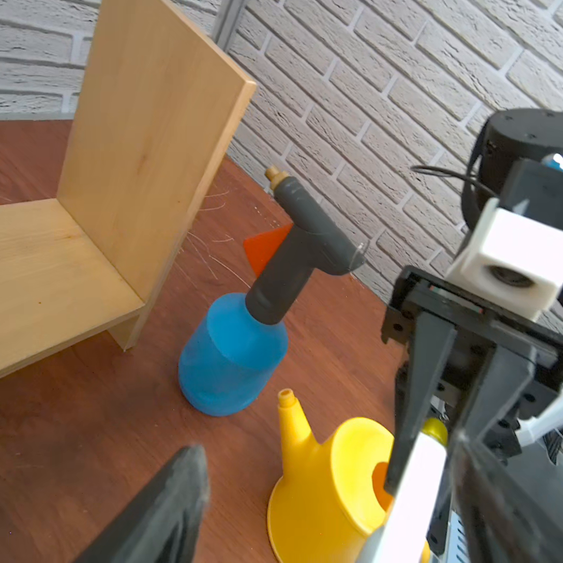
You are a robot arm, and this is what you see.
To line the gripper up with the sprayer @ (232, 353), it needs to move 9.5 cm left.
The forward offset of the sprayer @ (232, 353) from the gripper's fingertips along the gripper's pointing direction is 20.2 cm.
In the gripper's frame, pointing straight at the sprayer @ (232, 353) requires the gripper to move down.
